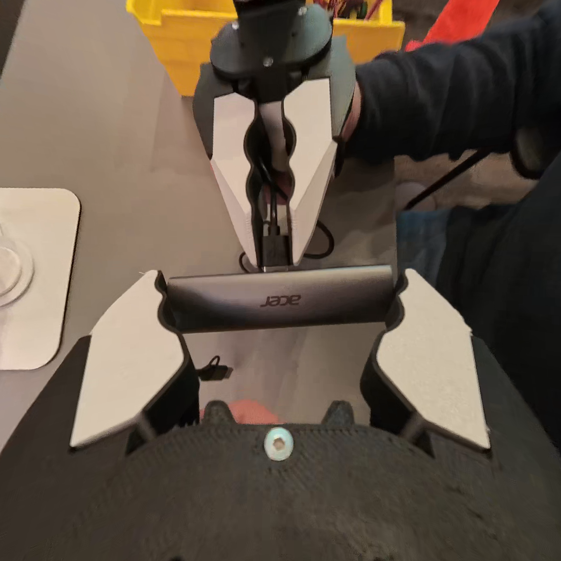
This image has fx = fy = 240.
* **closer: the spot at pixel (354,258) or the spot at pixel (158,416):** spot at pixel (158,416)
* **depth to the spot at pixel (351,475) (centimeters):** 4.5
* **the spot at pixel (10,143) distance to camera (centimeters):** 32.3
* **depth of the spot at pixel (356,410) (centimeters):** 27.1
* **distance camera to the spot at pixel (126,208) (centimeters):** 31.0
